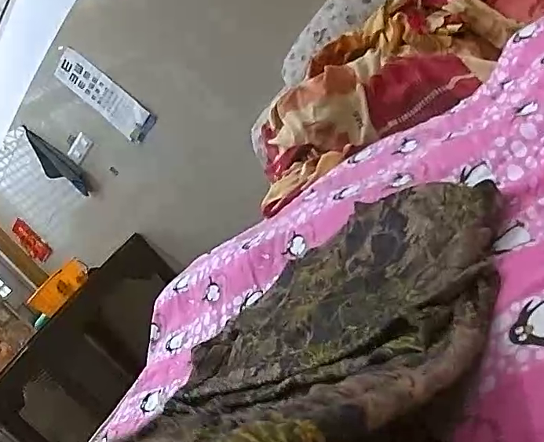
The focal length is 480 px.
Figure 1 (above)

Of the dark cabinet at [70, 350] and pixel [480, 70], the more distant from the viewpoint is the dark cabinet at [70, 350].
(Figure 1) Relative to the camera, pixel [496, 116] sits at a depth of 2 ft.
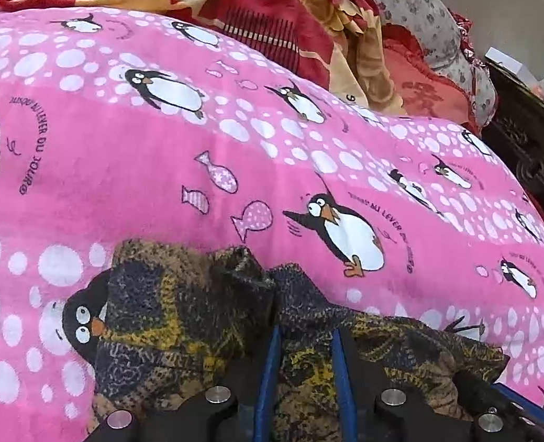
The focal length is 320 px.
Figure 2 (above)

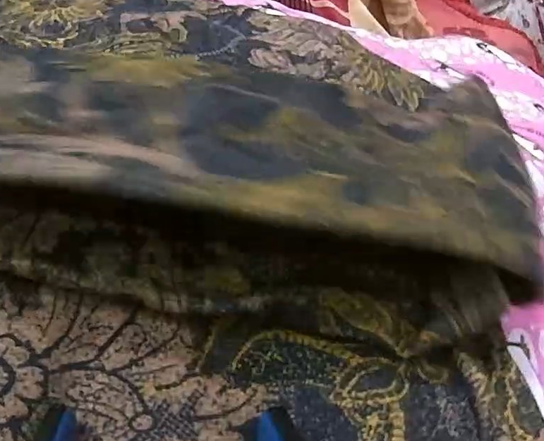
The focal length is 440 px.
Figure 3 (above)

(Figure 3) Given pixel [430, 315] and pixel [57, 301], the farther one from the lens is pixel [430, 315].
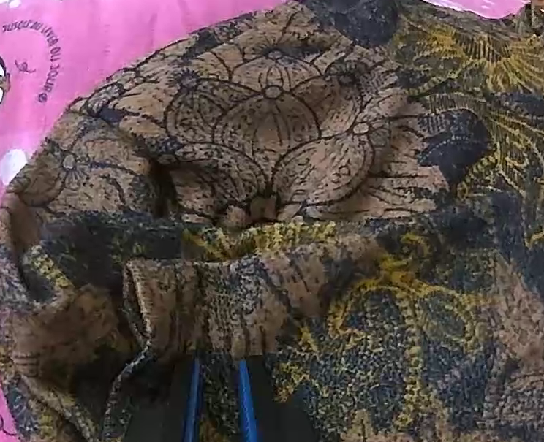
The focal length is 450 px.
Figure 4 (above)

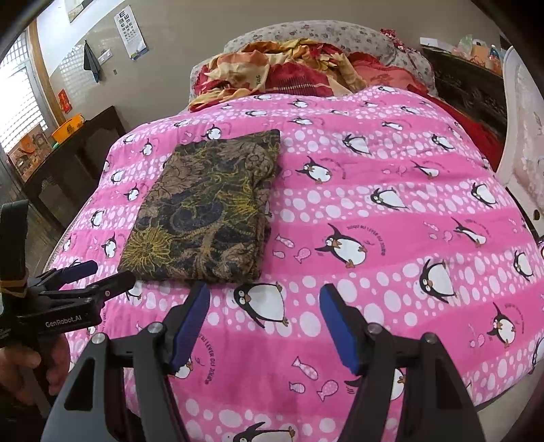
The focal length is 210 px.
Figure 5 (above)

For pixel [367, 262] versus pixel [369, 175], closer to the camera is pixel [367, 262].
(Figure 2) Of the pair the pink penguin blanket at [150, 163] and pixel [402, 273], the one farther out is pixel [402, 273].
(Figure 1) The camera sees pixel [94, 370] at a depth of 7 ft.
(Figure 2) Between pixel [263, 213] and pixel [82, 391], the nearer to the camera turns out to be pixel [82, 391].
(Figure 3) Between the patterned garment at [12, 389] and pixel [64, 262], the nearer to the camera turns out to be the patterned garment at [12, 389].
